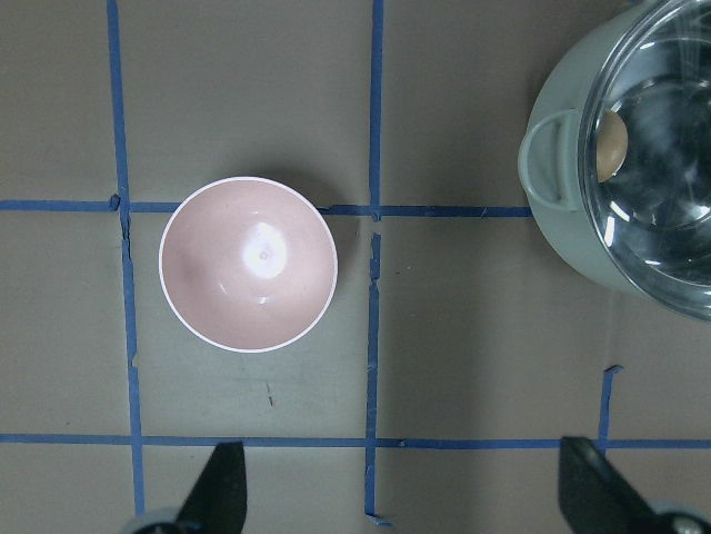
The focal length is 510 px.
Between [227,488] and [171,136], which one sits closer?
[227,488]

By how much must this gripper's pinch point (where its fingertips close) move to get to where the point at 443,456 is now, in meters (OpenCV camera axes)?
(0.074, 0.138, 0.370)

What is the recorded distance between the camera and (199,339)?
1.669 feet

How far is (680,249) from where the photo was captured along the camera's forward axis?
1.477ft

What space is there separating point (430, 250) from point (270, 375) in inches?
7.94

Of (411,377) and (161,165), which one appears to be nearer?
(161,165)

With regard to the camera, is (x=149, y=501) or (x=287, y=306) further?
(x=149, y=501)

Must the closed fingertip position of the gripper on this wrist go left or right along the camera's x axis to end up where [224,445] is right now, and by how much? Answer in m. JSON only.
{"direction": "left", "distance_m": 0.049}

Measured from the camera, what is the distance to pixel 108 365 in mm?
512

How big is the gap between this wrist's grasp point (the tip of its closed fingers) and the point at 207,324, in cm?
32.4

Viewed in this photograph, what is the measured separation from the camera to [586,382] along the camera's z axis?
1.702 ft

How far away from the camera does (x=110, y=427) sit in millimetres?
523

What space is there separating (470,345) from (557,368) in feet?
0.300

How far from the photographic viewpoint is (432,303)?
1.655 feet

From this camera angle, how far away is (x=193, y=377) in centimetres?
51.5

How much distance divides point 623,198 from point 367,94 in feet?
0.814

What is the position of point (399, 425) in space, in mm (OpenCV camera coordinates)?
(40, 163, 525)

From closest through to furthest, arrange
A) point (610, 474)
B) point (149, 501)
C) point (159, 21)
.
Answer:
point (610, 474), point (159, 21), point (149, 501)

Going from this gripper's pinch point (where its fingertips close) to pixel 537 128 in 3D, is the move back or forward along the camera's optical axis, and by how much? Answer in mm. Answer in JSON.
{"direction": "forward", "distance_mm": 203}

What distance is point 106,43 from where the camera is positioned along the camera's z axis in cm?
46.3

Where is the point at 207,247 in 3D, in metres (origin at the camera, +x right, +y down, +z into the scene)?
(-0.142, -0.017, 0.477)

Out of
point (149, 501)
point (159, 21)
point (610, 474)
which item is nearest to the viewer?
point (610, 474)

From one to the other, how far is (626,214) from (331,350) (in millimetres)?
300

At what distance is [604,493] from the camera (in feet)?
0.386

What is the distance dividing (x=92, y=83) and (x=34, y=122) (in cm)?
6.6

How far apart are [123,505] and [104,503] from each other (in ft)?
0.065

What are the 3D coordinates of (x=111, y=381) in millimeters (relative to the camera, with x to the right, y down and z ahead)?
(-249, 115, 515)
